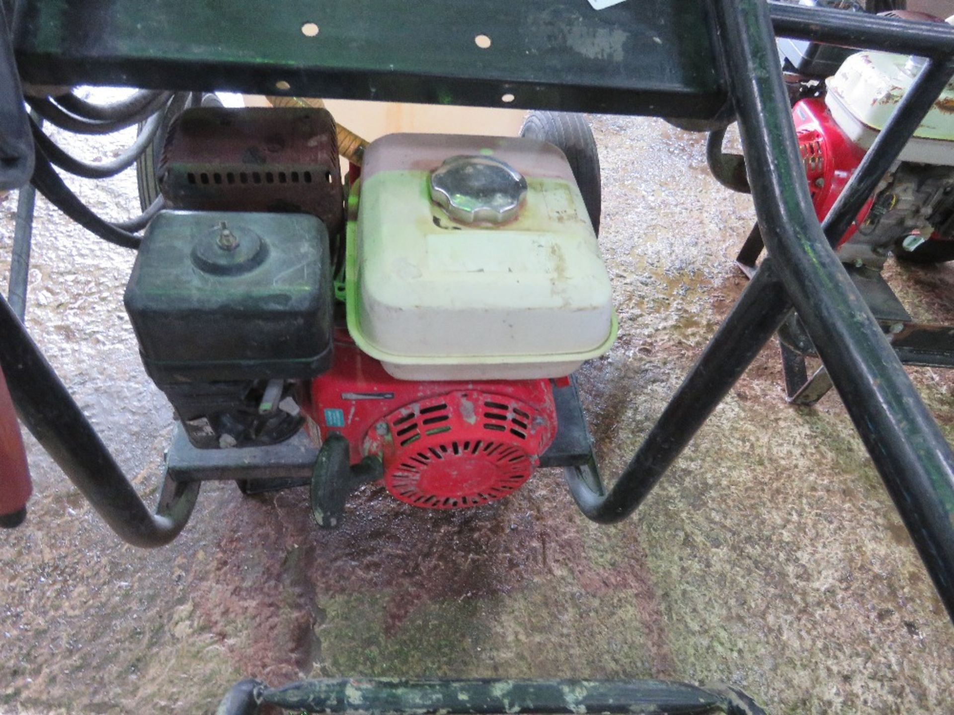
[request] Depth of the black rubber wheel at <573, 150> from the viewer?
1. 0.632 m
2. 1.046 m
[reply] 2
[request] Camera distance of the red metal cover at <436, 430>?
1. 0.539 m
2. 0.356 m
3. 1.237 m
4. 0.817 m
[reply] 4
[request] Of point <646, 4> and point <770, 309>, which one is farther from the camera?
1. point <646, 4>
2. point <770, 309>
[reply] 1
[request] Does the camera see point <772, 408> from a shorter distance than the dirty white plastic tank at <475, 260>?
1. Yes
2. No
[reply] 2
[request] What's the camera depth reading for point <489, 454>?
1. 0.519 m
2. 0.845 m
3. 0.196 m
4. 0.319 m
[reply] 2
[request] So how far is the dirty white plastic tank at <475, 260> from the red metal cover at <436, 430>?
1. 0.110 m
2. 0.182 m
3. 0.299 m
[reply] 2
